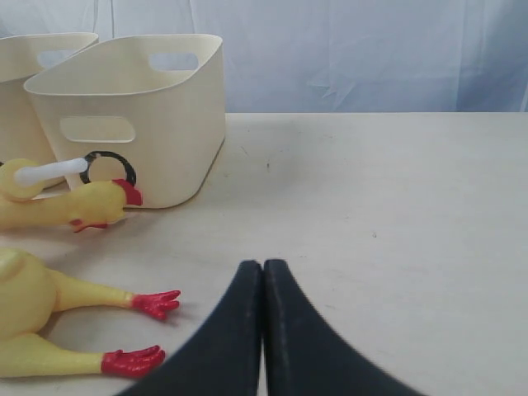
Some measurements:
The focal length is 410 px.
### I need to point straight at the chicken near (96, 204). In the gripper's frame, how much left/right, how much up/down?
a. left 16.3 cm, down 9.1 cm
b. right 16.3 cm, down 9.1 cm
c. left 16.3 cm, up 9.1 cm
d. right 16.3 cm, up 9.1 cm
a

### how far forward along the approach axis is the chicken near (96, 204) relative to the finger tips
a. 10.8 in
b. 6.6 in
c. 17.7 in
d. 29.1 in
a

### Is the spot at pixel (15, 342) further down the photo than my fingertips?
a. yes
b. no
a

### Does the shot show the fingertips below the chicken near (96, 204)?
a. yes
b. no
a

